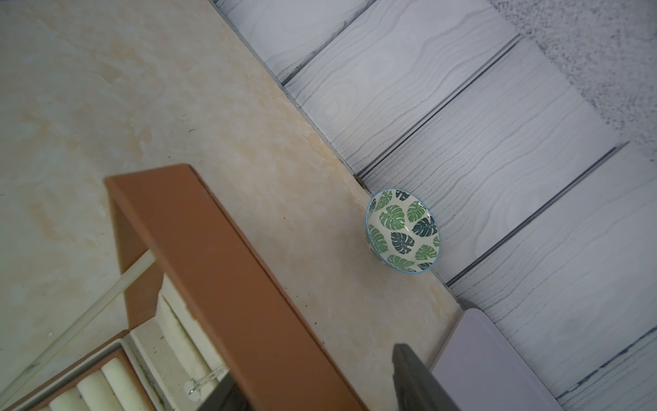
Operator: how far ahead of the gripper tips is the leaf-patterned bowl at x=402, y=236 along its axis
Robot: 24.5 centimetres.
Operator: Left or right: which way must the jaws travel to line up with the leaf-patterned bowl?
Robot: Right.
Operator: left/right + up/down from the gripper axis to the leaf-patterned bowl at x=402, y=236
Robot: Right by 11.8 centimetres, down by 9.3 centimetres.
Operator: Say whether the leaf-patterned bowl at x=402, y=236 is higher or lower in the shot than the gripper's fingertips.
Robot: Higher.
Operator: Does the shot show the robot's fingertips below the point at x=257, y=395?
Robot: No.
